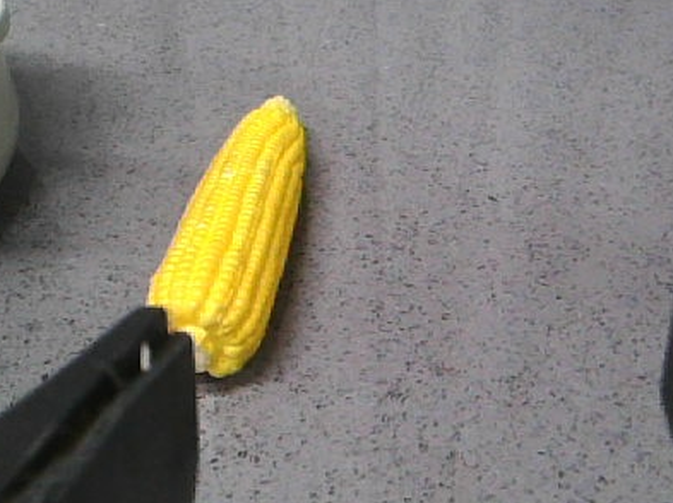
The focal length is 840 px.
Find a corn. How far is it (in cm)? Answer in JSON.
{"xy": [214, 284], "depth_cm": 33.2}
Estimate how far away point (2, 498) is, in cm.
7.1
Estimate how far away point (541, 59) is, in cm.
56.9
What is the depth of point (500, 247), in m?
0.419
